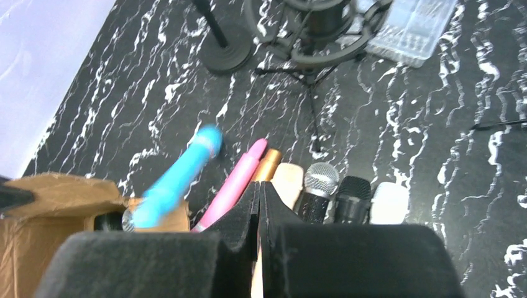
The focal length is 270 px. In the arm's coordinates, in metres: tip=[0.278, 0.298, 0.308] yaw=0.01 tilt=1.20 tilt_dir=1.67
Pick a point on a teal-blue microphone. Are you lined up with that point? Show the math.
Teal-blue microphone: pixel (177, 177)
Spot straight below the gripper: (302, 218)
Gap right in the image ~ -0.143 m
Gap up in the image ~ 0.046 m
Image right, in the arm's axes = (cos(yaw), sin(yaw)) = (cos(0.01), sin(0.01)) = (1.000, 0.010)
Image up, in the arm's axes = (-sin(yaw), cos(yaw)) = (-0.010, 1.000)
Move = gap right * image right + gap up * image up = -0.143 * (1.000, 0.010) + 0.046 * (-0.010, 1.000) = (-0.143, 0.045) m
Goal = tip + move = (0.278, 0.298) + (-0.143, 0.045) = (0.135, 0.343) m
Distance to move = sqrt((-0.143)**2 + 0.045**2) = 0.150 m
Lined up (within 0.02 m)? 0.150 >= 0.02, so no
